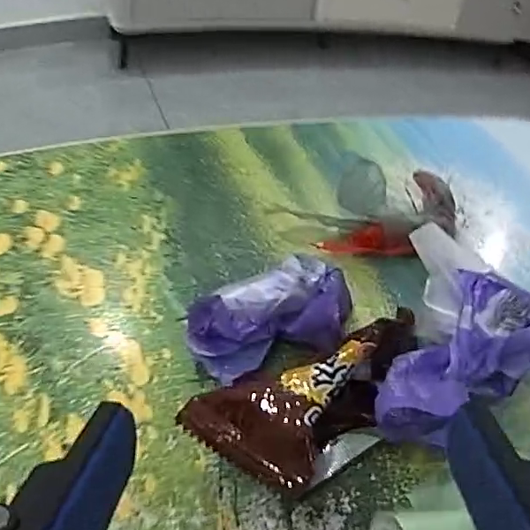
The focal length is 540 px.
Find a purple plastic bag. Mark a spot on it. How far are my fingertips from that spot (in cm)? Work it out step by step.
Where the fingertips would meet: pixel (292, 406), depth ≈ 13.1 cm
Purple plastic bag: pixel (299, 301), depth ≈ 21.6 cm
Ahead = object depth - fingertip depth = 21.6 - 13.1 = 8.5 cm
Right of the fingertips ≈ 0.2 cm
Down from the fingertips ≈ -2.0 cm
Total distance = √(ahead² + right² + down²) = √(8.5² + 0.2² + (-2.0)²) = 8.7 cm
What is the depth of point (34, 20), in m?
1.570
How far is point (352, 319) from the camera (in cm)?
24.7
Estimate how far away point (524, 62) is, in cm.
227.3
